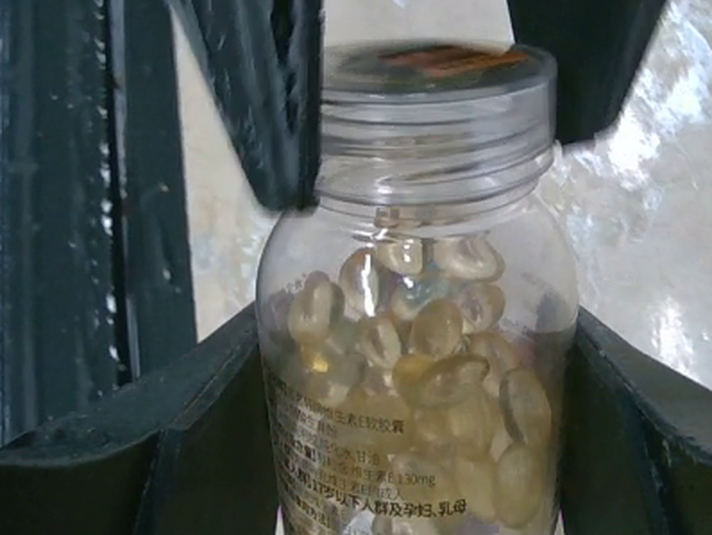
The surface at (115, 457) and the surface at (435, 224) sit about 4.5 cm from each other.
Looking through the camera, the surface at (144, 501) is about 7.0 cm away.
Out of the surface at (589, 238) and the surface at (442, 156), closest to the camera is the surface at (442, 156).
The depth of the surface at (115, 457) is 6.6 cm.
